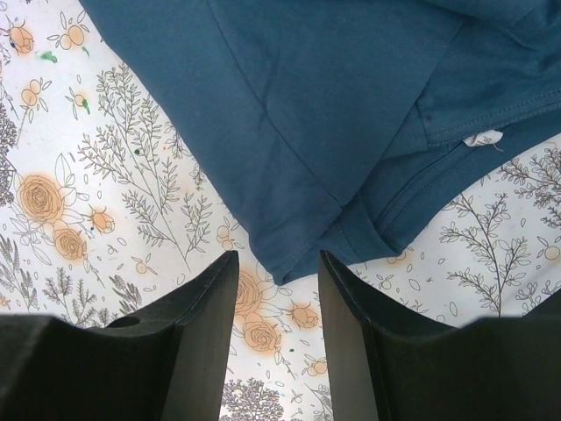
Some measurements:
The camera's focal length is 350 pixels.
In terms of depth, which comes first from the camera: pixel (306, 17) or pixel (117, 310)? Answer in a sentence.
Pixel (306, 17) is closer.
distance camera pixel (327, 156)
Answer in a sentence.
Its depth is about 21.2 centimetres.
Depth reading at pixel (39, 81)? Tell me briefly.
24.9 centimetres, roughly.
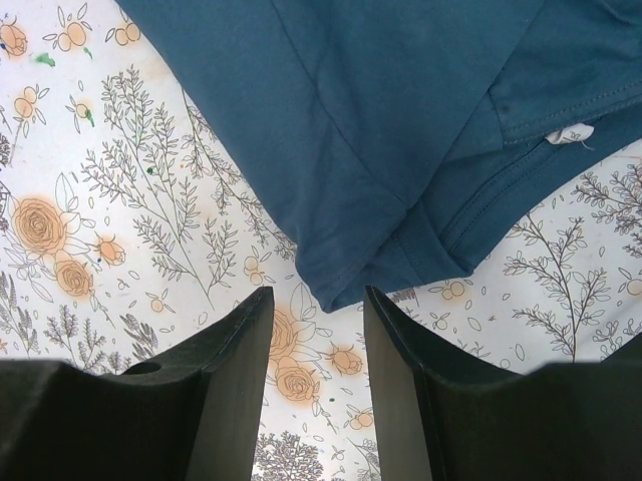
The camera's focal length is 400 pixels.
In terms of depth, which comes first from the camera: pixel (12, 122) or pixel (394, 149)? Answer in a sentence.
Pixel (394, 149) is closer.
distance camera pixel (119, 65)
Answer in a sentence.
Its depth is about 23.0 centimetres.
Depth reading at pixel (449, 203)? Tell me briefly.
21.4 centimetres, roughly.
